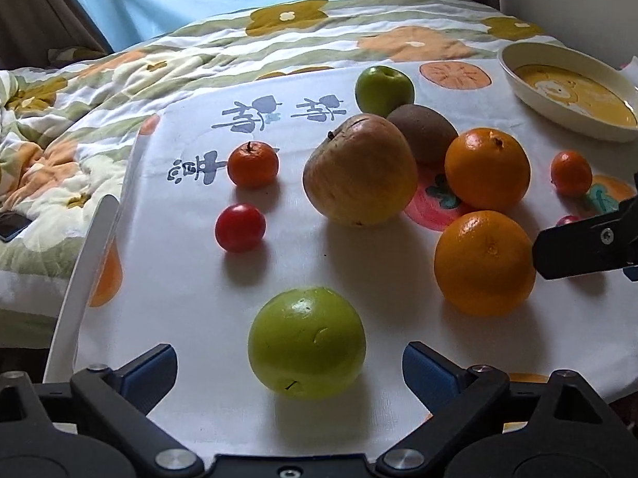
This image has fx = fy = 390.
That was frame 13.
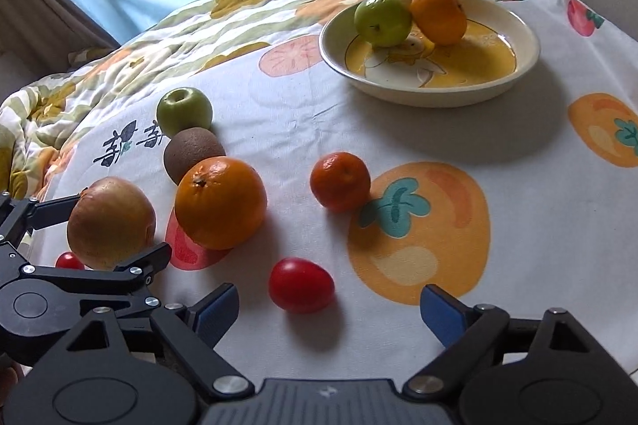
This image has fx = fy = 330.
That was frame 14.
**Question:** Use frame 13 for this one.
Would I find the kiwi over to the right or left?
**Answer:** Right.

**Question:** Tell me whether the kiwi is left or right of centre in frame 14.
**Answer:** Left.

